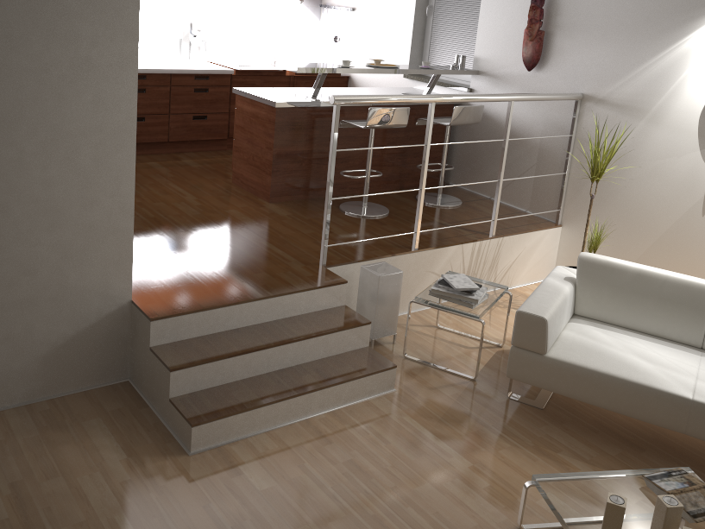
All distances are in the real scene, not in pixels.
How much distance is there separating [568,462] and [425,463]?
0.71 meters

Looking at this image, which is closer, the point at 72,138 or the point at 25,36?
the point at 25,36

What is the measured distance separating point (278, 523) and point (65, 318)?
4.81ft

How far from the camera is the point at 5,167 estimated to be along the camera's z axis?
3331 mm

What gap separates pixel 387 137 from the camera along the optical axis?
247 inches

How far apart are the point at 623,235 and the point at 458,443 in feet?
8.25

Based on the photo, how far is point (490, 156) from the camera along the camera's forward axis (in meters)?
6.47

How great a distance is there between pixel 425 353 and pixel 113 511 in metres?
2.13

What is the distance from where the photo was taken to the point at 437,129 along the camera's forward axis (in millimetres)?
6597

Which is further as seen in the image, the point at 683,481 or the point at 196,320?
the point at 196,320

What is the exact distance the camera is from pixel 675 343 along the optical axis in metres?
4.22

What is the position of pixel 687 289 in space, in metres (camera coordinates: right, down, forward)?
(1.83, 0.13, 4.19)

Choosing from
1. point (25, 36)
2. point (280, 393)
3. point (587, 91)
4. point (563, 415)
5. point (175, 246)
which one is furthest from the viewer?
point (587, 91)

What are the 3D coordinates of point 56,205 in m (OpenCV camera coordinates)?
(-1.39, -0.28, 3.53)

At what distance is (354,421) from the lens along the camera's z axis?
3.94 metres

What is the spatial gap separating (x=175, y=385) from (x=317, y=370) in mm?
764

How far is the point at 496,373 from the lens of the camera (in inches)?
179

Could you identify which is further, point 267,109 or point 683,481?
point 267,109

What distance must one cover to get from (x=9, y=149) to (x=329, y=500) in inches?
81.3

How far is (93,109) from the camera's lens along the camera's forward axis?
3.47 meters

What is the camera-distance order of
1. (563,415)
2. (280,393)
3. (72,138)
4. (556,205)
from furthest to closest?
(556,205) → (563,415) → (280,393) → (72,138)

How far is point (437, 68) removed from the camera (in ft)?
20.4

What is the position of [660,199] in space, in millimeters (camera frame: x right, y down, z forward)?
(2154, -455, 5278)
